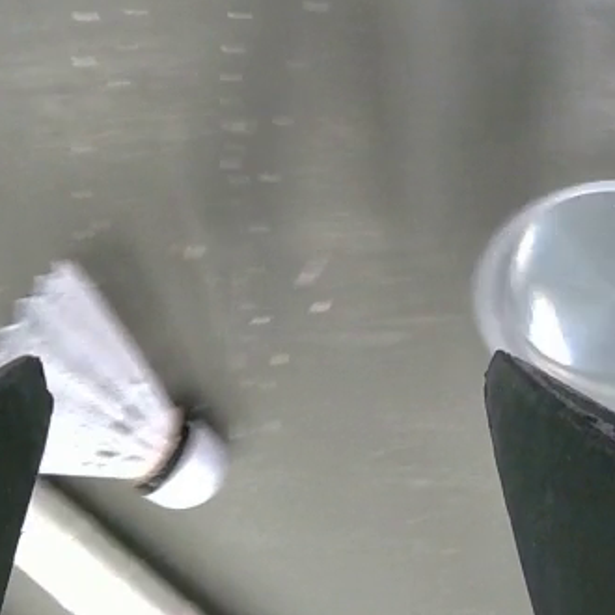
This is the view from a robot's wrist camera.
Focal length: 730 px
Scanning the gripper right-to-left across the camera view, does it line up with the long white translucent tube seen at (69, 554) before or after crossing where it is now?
after
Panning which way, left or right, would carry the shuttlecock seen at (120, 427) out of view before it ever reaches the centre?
right
